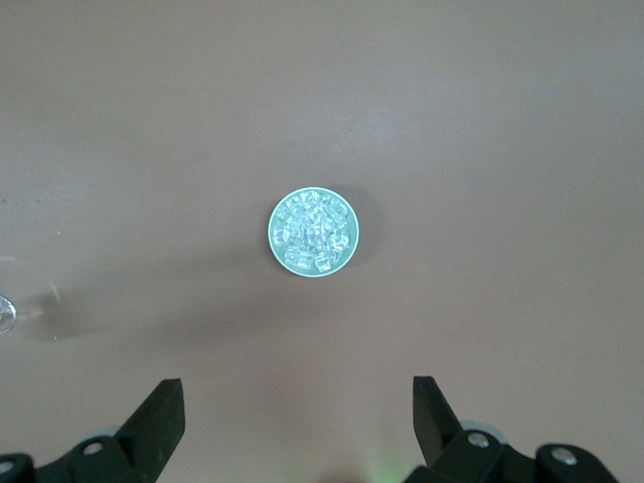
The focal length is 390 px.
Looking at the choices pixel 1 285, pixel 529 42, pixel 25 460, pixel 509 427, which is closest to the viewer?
pixel 25 460

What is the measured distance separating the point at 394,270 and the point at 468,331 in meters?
0.170

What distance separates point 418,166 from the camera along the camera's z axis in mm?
617

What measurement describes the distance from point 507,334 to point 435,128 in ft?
1.221

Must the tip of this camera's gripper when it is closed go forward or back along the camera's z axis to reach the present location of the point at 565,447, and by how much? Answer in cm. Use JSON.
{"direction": "back", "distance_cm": 6.8}

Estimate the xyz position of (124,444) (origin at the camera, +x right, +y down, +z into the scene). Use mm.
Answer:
(-59, 59, 113)

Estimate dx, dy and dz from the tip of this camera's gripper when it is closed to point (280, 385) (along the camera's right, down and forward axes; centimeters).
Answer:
(-6.5, 18.8, 51.1)

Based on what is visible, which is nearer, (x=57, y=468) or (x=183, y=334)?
(x=57, y=468)

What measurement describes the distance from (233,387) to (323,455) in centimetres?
20.6

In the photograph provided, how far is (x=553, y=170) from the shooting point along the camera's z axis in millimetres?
623

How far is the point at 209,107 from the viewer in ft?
1.951

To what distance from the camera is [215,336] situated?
0.657 meters

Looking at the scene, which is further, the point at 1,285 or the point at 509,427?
the point at 509,427

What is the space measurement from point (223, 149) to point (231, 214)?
0.103m

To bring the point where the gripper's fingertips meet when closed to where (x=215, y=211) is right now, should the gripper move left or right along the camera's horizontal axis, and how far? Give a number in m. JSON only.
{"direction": "left", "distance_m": 0.162}

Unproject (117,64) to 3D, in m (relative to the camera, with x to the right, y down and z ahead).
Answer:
(-0.312, -0.268, 0.581)

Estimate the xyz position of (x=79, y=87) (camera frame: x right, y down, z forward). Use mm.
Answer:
(-370, -237, 585)

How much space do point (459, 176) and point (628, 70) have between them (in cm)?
30.3

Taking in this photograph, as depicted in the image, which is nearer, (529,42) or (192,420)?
(529,42)

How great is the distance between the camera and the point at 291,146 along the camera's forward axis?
1.994 feet

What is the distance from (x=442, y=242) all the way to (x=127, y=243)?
51.2 centimetres

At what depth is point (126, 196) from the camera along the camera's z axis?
24.18 inches

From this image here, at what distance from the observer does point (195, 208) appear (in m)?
0.620

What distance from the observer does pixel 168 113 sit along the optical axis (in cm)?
59.5

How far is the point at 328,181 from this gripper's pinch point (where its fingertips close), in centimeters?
48.1

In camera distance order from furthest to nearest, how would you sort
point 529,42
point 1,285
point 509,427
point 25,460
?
1. point 509,427
2. point 1,285
3. point 529,42
4. point 25,460

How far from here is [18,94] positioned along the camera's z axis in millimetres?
585
